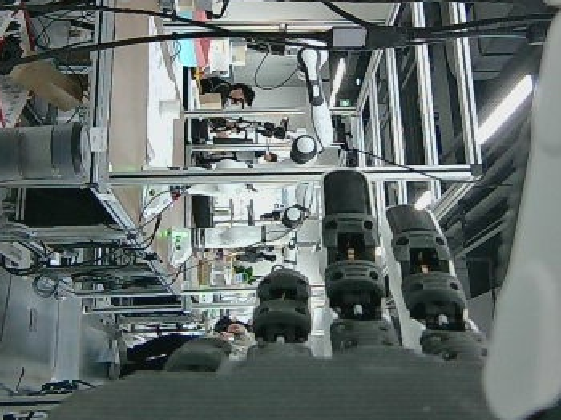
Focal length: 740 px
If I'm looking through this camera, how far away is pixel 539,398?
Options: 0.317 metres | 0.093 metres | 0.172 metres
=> 0.093 metres
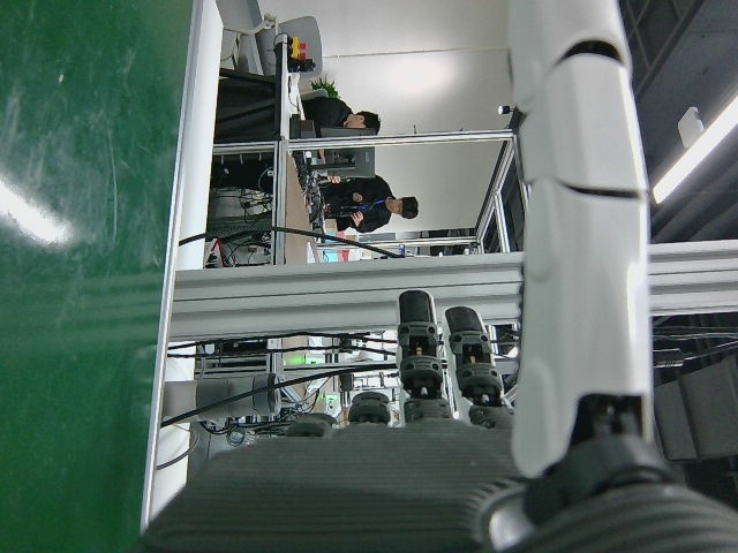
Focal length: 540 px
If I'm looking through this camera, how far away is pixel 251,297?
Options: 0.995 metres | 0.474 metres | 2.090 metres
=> 0.474 metres
